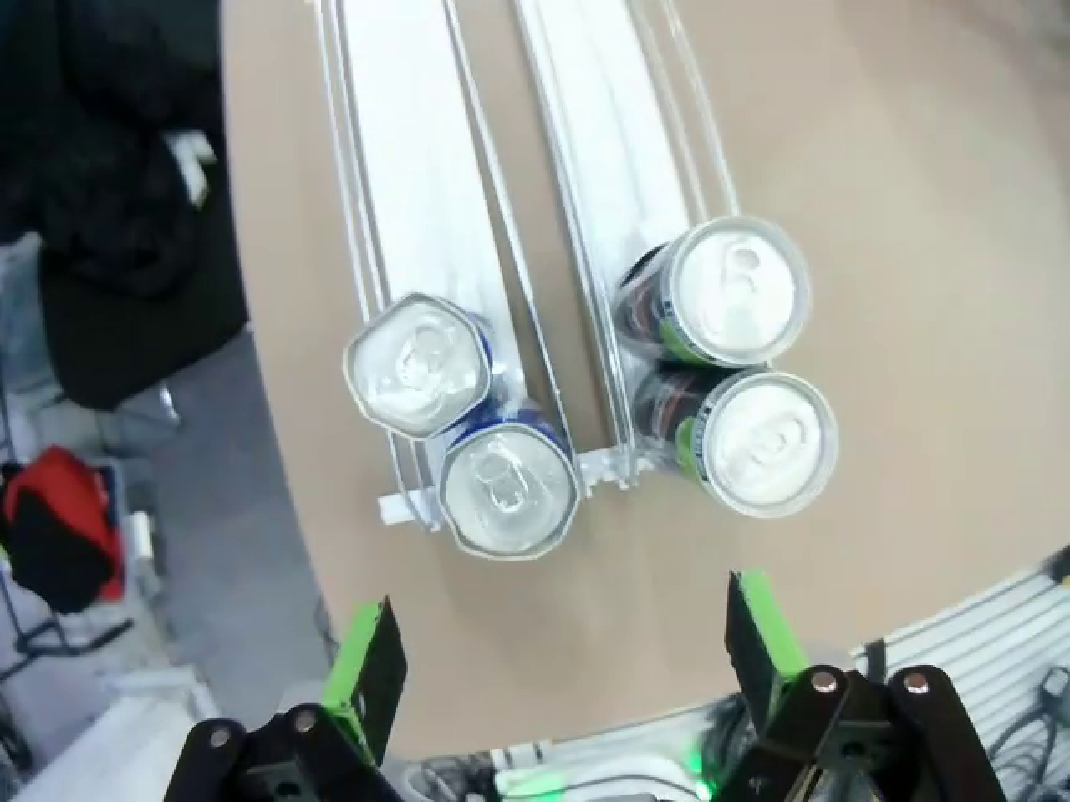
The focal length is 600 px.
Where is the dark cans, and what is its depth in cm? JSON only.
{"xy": [761, 438], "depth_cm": 21.2}
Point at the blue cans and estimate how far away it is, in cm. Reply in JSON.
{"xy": [505, 485], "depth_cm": 21.3}
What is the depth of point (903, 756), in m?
0.081
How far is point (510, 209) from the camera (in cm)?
33.8
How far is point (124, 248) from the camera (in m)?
0.731
